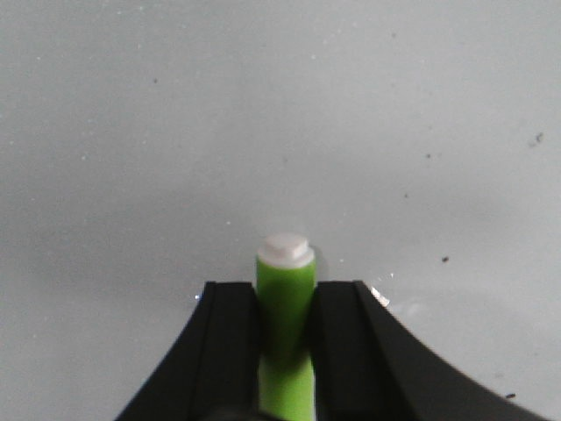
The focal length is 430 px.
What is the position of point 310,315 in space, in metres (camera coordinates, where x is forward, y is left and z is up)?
(0.109, -0.008, -0.029)

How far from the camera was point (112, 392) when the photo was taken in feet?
0.447

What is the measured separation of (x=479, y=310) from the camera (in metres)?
0.132

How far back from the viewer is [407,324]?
132 mm

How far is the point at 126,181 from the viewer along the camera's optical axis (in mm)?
121

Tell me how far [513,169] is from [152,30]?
105mm

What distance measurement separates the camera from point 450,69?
116mm

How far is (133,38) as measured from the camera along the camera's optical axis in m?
0.113

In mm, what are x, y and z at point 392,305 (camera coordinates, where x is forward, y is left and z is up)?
(131, -35, -32)

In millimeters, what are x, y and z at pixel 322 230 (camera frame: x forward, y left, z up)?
(125, -13, -9)

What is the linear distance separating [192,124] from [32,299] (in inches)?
2.79

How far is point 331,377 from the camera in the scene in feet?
0.263

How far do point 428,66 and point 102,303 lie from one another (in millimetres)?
114

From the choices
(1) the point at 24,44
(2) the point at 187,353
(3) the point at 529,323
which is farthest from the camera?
(3) the point at 529,323

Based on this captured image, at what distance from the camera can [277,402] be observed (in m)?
0.116

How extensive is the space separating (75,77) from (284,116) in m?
0.056

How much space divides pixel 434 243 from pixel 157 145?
0.084 metres

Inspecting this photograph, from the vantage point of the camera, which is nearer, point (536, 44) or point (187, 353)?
point (187, 353)

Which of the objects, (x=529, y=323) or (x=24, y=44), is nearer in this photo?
(x=24, y=44)

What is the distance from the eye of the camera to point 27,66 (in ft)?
0.373

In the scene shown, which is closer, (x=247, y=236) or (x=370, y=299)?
(x=370, y=299)

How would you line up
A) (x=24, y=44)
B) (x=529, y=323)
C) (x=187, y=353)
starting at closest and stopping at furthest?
(x=187, y=353), (x=24, y=44), (x=529, y=323)

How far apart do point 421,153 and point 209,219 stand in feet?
0.205
